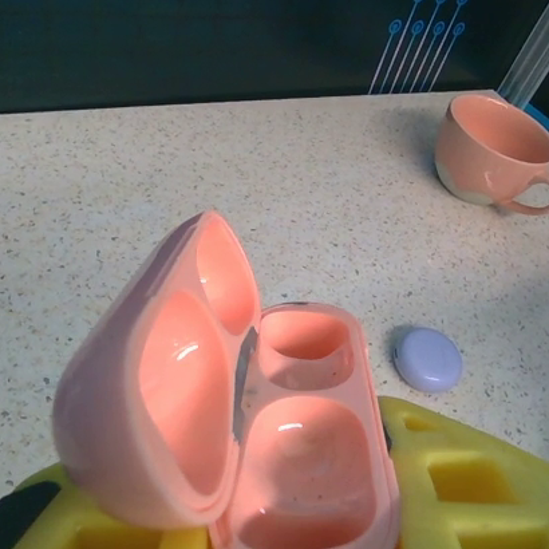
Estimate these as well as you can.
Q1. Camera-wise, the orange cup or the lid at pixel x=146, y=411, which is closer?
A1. lid

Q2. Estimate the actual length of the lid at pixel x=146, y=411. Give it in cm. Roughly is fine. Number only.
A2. 4

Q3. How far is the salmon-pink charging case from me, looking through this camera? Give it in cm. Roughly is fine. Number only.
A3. 7

